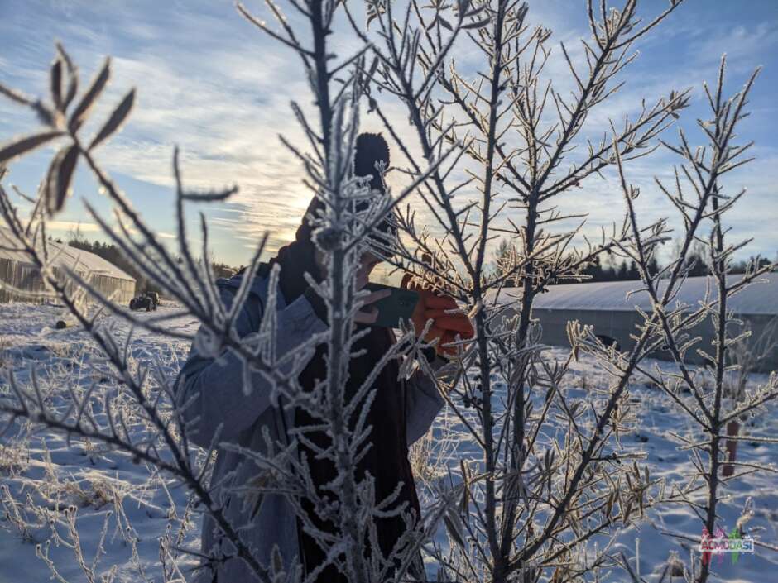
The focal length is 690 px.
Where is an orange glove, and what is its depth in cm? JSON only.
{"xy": [438, 317], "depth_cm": 136.0}
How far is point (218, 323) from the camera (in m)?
0.575
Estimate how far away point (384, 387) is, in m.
1.725
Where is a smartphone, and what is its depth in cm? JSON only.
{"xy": [392, 305], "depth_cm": 132.6}
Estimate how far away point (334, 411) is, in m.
0.662
